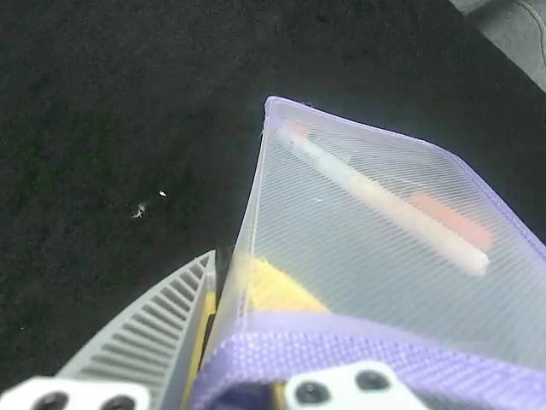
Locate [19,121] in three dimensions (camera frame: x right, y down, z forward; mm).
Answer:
(-136, -43, 216)

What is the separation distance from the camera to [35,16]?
0.22 metres

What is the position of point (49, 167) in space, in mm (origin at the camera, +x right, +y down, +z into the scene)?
(-120, -18, 218)

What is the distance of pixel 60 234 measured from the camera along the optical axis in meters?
0.22

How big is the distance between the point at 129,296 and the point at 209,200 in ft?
0.23

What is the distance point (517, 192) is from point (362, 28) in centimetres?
14.8

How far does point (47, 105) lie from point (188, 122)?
3.06 inches

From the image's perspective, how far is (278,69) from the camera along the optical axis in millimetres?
236

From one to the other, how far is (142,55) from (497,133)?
229 mm

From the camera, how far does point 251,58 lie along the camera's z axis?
0.23 meters

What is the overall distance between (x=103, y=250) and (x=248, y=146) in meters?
0.10

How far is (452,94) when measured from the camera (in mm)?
252

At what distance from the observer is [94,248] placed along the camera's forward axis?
221mm

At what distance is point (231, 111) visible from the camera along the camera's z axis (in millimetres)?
232

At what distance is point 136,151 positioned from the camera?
224 mm

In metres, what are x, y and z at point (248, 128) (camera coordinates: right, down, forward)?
(-0.009, -0.043, 0.233)

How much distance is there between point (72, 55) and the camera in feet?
0.72

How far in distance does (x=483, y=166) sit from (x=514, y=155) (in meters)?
0.02
